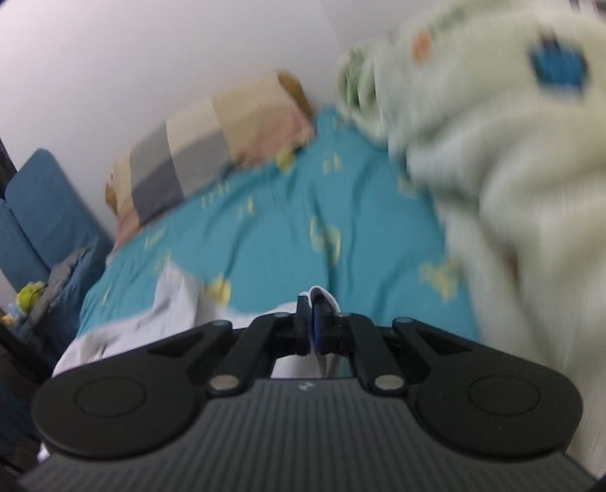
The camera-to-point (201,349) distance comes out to seven centimetres.
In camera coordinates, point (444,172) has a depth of nineteen centimetres.
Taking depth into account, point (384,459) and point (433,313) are twenty-three centimetres apart.
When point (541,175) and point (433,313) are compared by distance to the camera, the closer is point (541,175).
